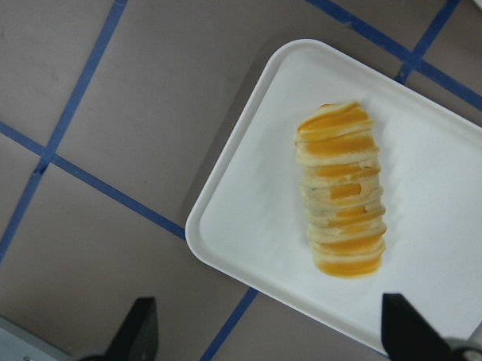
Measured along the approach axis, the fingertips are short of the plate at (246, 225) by 7 inches.
